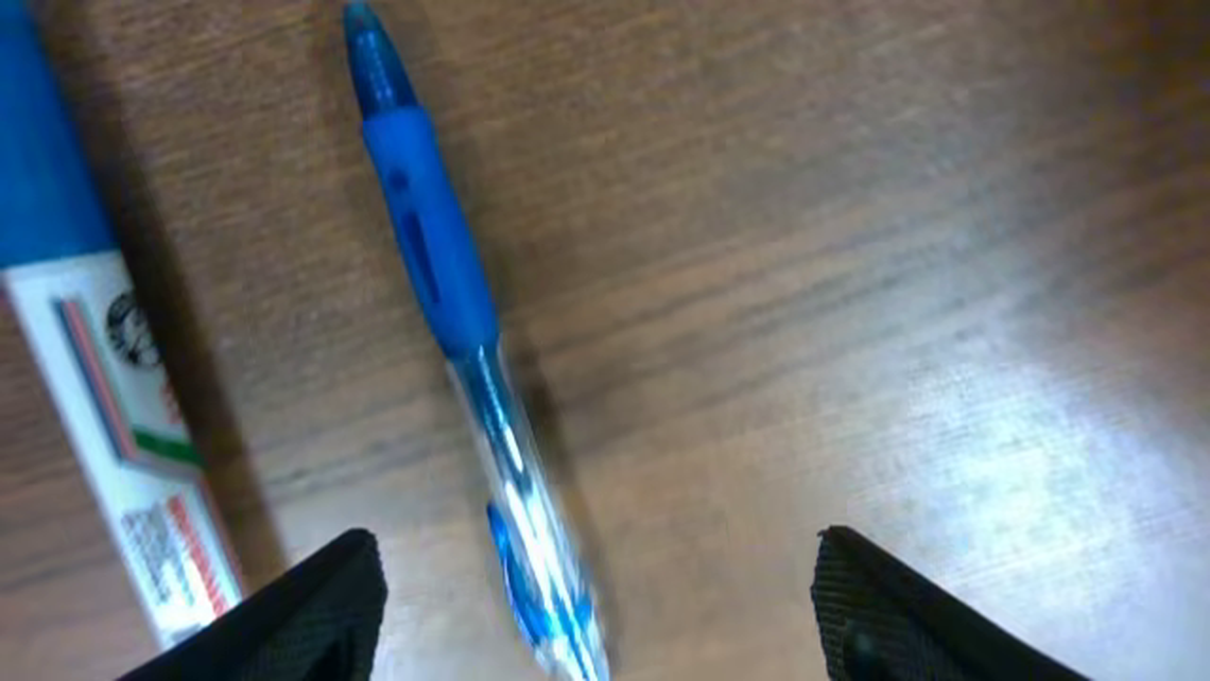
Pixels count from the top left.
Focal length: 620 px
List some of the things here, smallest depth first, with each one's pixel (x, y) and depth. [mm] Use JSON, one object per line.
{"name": "blue and white marker", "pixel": [65, 277], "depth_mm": 94}
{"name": "blue pen", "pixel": [549, 593], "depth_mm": 124}

